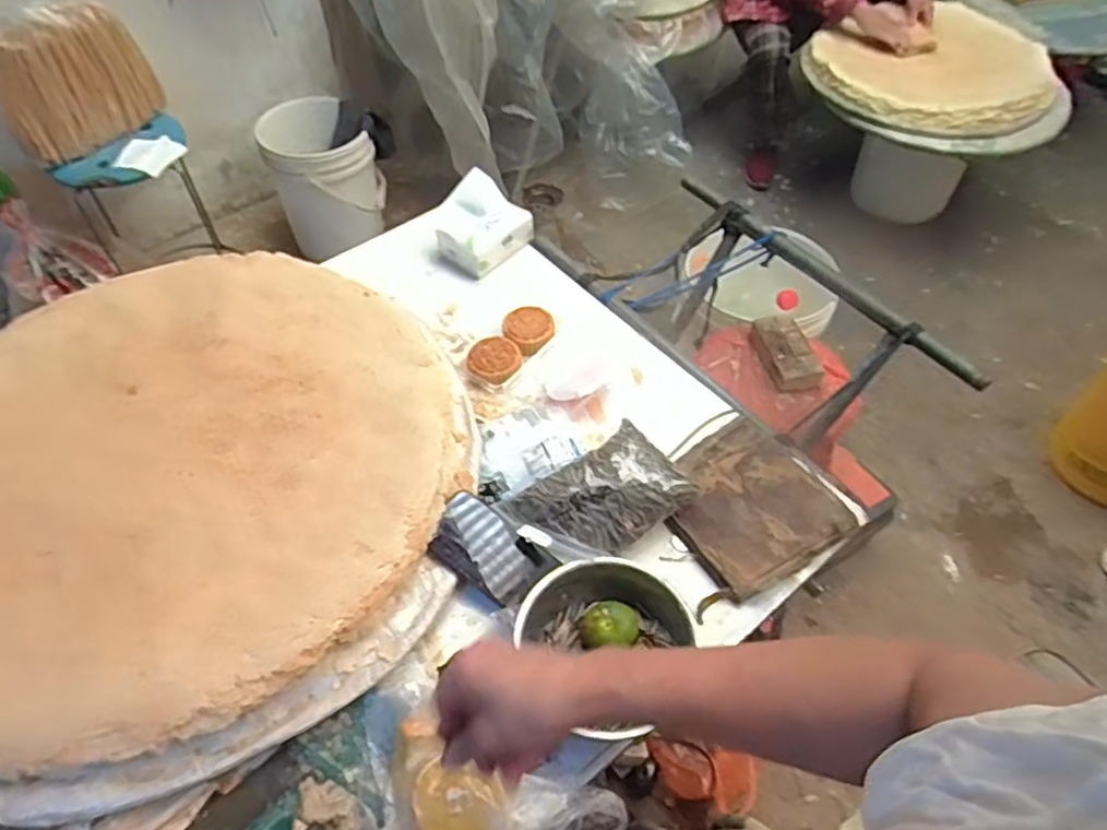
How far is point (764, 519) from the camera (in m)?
0.769
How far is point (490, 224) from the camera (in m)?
0.997
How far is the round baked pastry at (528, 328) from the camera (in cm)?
94.2
